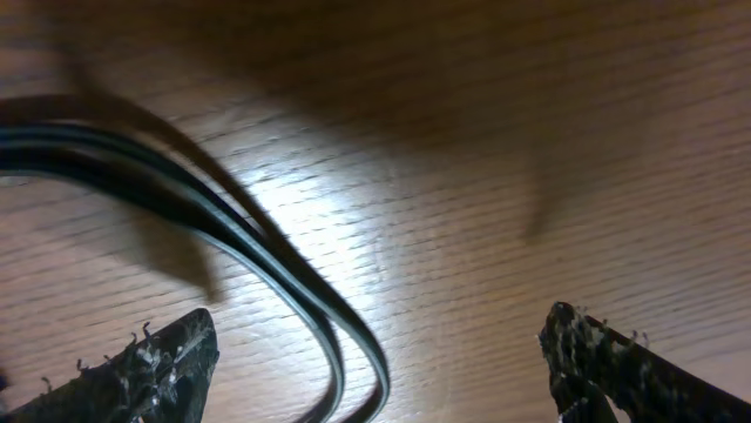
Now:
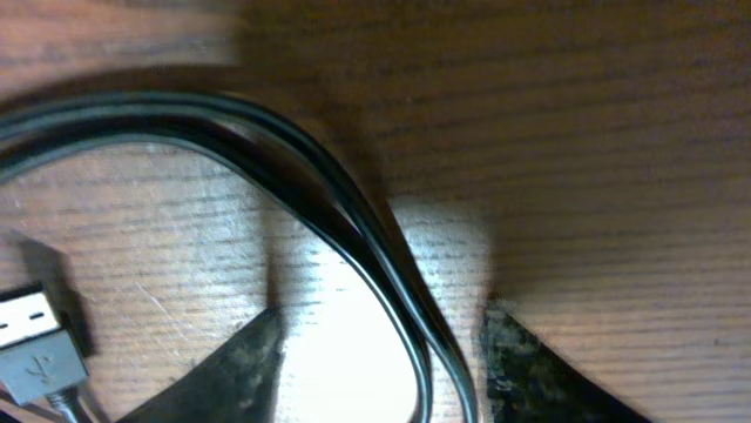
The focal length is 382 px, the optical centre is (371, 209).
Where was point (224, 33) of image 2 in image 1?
[43, 66]
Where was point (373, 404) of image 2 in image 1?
[296, 385]
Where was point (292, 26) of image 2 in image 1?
[110, 52]
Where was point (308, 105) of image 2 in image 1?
[148, 122]
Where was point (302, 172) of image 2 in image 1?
[161, 184]
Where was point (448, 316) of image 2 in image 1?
[339, 291]
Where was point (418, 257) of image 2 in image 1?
[294, 243]
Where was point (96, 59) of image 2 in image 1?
out of view
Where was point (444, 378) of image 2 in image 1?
[353, 348]
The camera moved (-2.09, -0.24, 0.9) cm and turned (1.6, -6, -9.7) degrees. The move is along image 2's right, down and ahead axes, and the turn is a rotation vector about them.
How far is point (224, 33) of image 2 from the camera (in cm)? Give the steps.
In image 1: (43, 66)
Lens distortion: small
Corrected for the turn = (43, 66) rotated by (-1.6, 6, 9.7) degrees = (134, 43)
Parallax in x = 134 − 224 = -90 px
Pixels from centre = 134 − 371 = -237 px
Depth = (focal length × move right − pixels from centre × move ahead) ÷ parallax = (382 × (-2.09) − (-237) × 0.9) ÷ (-90) = (-798.38 − (-213.3)) ÷ (-90) = -585.08 ÷ (-90) = 6.5 cm
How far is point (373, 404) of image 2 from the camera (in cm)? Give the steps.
In image 1: (296, 385)
Lens distortion: small
Corrected for the turn = (296, 385) rotated by (-1.6, 6, 9.7) degrees = (307, 383)
Parallax in x = 307 − 373 = -66 px
Pixels from centre = 307 − 371 = -64 px
Depth = (focal length × move right − pixels from centre × move ahead) ÷ parallax = (382 × (-2.09) − (-64) × 0.9) ÷ (-66) = (-798.38 − (-57.6)) ÷ (-66) = -740.78 ÷ (-66) = 11.2 cm
